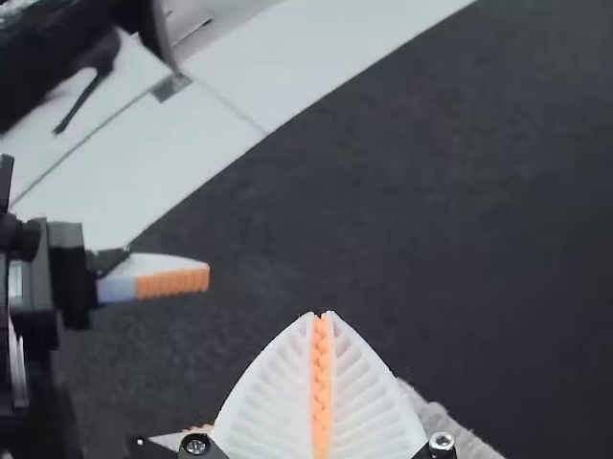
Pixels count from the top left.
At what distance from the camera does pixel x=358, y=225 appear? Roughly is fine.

36 cm

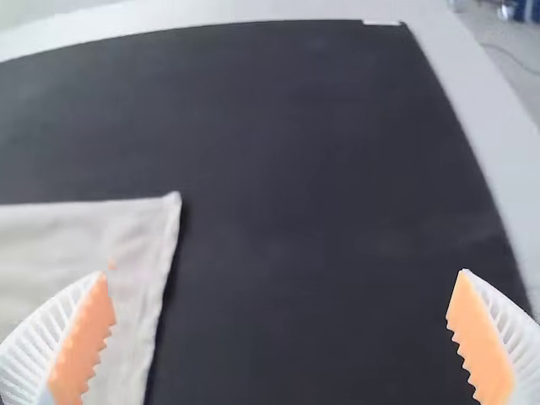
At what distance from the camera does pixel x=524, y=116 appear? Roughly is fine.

55 cm

